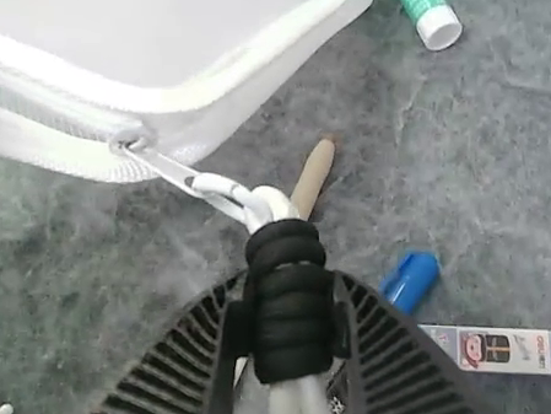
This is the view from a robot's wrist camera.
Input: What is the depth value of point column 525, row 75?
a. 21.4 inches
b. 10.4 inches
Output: b
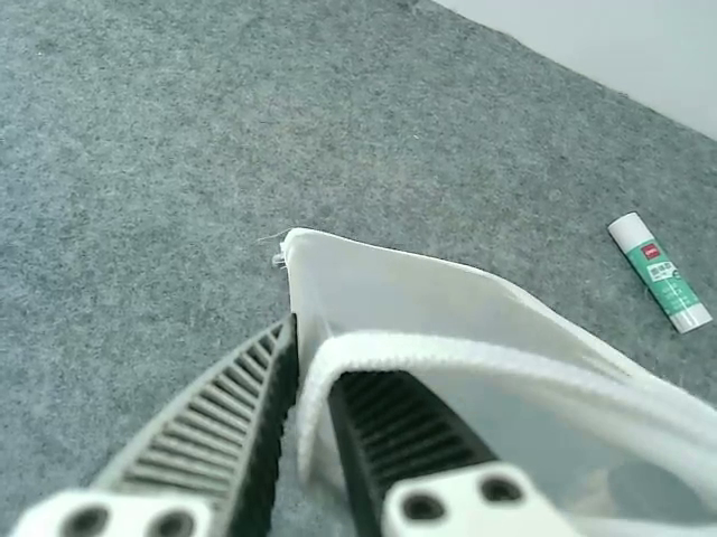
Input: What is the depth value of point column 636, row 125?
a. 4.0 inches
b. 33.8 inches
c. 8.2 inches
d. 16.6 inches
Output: d
